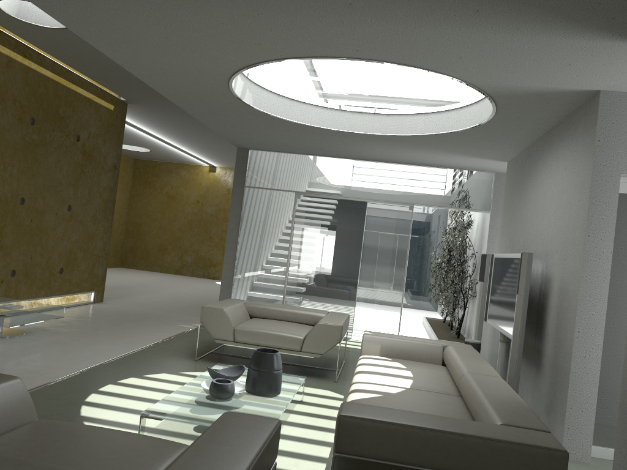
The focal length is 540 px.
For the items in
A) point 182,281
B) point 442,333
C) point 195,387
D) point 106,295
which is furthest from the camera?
point 182,281

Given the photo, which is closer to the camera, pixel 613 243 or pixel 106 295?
pixel 613 243

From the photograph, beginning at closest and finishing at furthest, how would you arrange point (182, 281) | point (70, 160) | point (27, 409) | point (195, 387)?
point (27, 409), point (195, 387), point (70, 160), point (182, 281)

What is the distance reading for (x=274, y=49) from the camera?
12.9 ft

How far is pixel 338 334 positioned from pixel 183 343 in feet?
6.75

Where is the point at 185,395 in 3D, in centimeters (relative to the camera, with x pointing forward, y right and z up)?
(372, -88, -110)

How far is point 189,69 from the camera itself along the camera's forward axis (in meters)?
4.65

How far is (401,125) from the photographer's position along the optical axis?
20.3 feet

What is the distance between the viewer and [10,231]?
6577mm

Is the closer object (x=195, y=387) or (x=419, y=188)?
(x=195, y=387)

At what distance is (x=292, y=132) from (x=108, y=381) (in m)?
3.68

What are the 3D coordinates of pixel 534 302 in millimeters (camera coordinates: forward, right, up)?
(5083, 2066, -633)

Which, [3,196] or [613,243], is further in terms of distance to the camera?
[3,196]

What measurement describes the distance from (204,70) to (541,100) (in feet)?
9.20

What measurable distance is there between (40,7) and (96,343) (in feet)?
11.6

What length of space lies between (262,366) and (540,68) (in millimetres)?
2836

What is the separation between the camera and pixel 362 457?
246 cm

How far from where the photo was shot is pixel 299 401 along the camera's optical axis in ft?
15.1

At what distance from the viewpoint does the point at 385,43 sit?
3.57 metres

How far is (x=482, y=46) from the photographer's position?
135 inches

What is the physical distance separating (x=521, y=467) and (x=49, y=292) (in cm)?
685

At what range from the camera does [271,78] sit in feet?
18.2

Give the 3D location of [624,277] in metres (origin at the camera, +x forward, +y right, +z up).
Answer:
(4.07, 2.33, -0.32)
